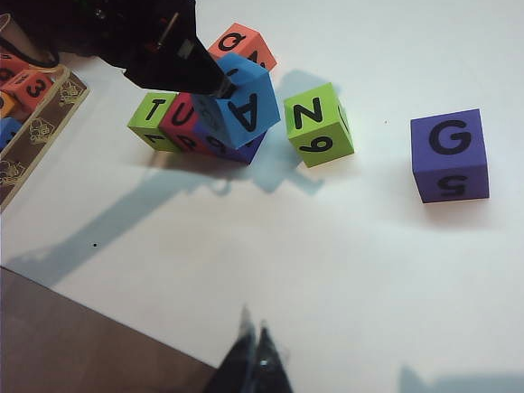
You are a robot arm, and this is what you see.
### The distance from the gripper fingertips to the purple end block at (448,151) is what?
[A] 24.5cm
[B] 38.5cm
A

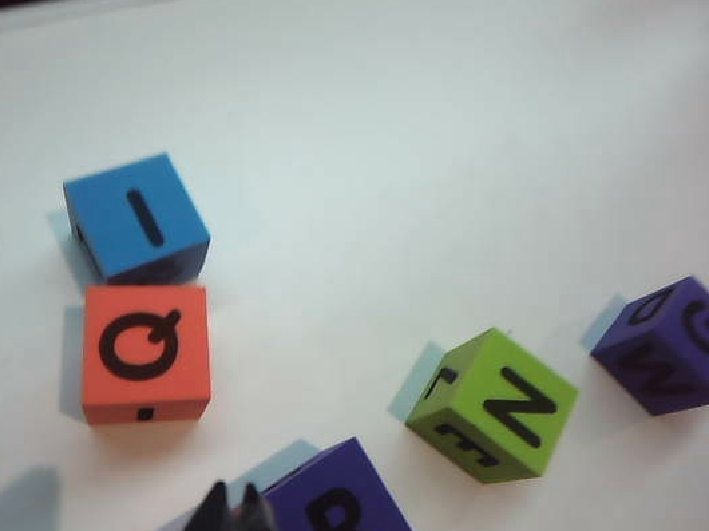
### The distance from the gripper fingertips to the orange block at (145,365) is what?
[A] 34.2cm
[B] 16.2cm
B

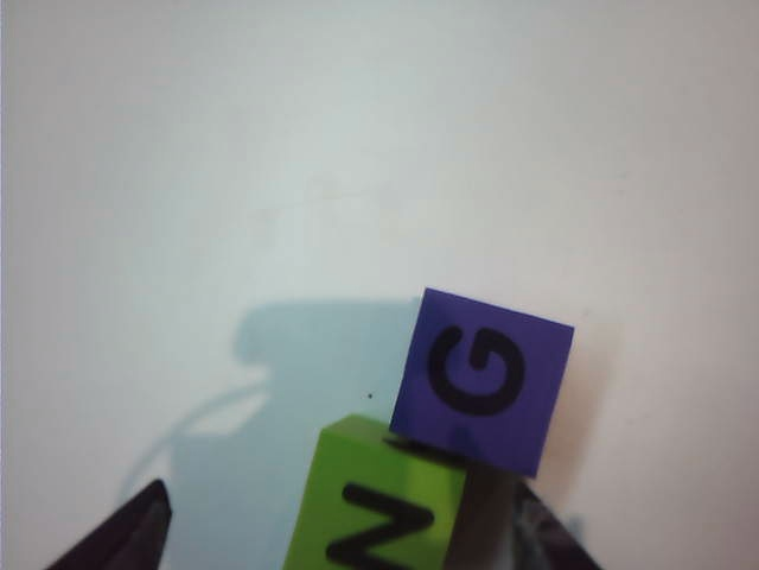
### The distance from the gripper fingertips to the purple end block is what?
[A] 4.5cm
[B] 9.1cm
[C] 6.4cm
B

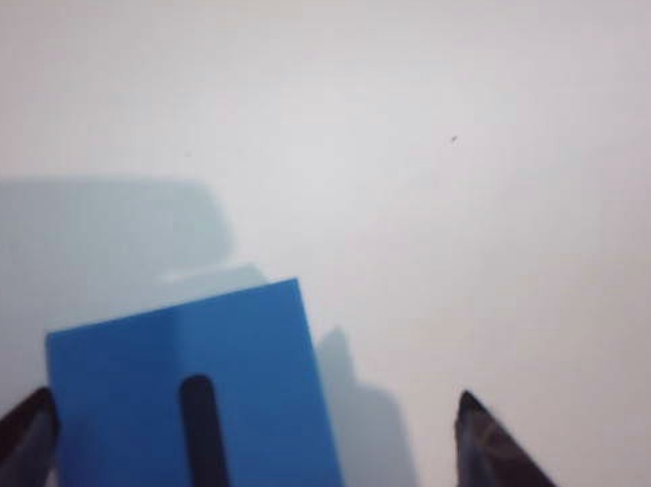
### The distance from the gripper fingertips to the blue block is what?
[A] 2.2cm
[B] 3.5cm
B

